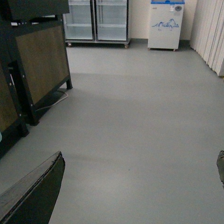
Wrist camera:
Prompt: Which is the more faraway one, point (23, 61) or point (21, 204)?
Response: point (23, 61)

Prompt: Point (47, 201) closer than 1 inch to the lens?
Response: No

Prompt: Distance from point (18, 140) to point (39, 210)? In inches, please. Number only.
Response: 47.0

Prompt: From this vantage point, how far off is point (44, 173)? In inches, please. Number only.
Response: 3.2

Prompt: Nearer to camera: point (18, 140), or point (39, 210)?
Response: point (39, 210)

Prompt: How far away from the viewer does point (6, 34) sit? In inches, please. Number only.
Response: 39.7

